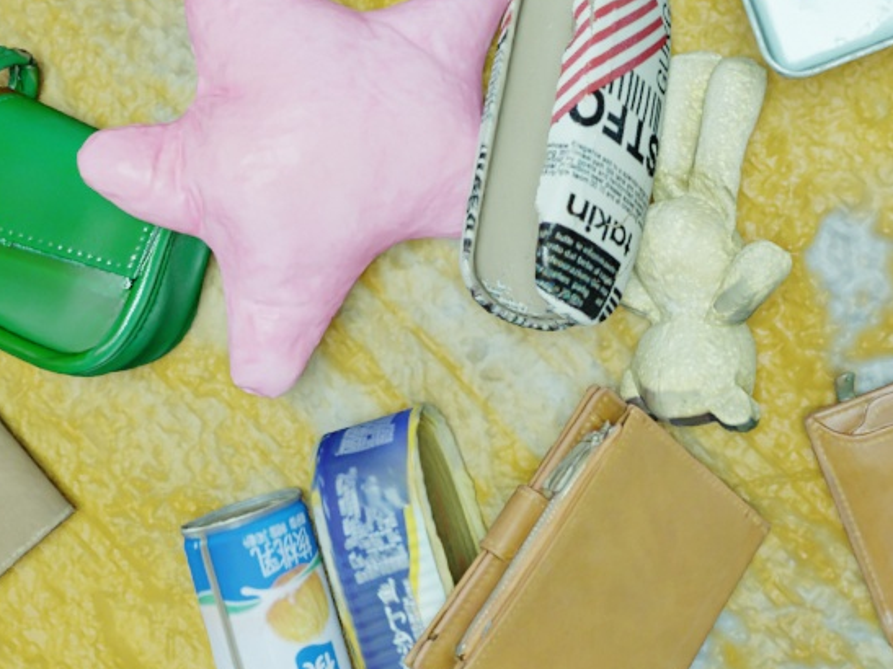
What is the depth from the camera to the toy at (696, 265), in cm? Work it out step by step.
Edges: (753, 60), (679, 424)
True size across the view ≈ 15.4 cm
Size in pixels = √((753 - 679)² + (424 - 60)²) = 371 px
Focal length ≈ 1500 px
Distance from the camera = focal length × true size / size in pixels = 1500 × 15.4 / 371 = 62.3 cm
